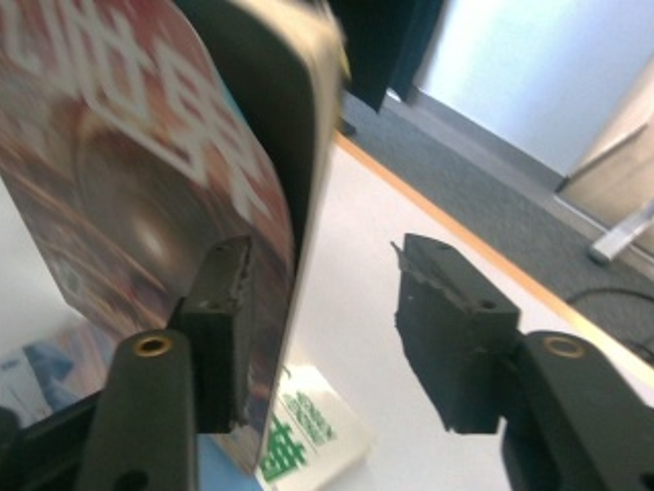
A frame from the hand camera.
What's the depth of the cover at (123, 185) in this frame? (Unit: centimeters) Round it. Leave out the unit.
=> 16
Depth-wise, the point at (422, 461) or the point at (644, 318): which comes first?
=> point at (422, 461)
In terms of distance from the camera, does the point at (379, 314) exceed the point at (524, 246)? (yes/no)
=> no
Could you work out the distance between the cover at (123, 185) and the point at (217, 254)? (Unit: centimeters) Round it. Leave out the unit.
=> 9
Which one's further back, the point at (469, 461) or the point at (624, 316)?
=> point at (624, 316)
